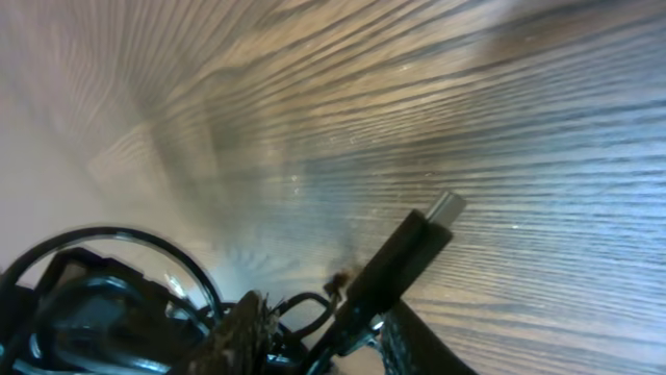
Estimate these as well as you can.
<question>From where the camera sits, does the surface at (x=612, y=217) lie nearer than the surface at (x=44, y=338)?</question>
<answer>Yes</answer>
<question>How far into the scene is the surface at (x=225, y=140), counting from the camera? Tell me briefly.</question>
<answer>Looks like 0.244 metres.</answer>
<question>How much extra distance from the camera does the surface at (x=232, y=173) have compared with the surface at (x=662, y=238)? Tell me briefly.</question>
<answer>My estimate is 0.162 metres.</answer>
